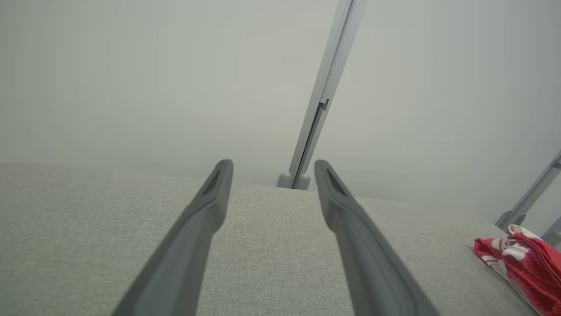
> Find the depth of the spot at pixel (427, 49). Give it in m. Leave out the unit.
0.608
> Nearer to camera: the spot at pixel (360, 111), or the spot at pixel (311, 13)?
spot at pixel (311, 13)
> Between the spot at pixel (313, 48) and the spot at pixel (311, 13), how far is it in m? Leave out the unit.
0.081
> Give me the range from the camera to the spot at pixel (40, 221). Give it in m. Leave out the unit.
0.243
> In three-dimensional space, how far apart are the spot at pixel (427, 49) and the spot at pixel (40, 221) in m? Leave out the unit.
0.889
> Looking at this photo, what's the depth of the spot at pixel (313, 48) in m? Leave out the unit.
0.573
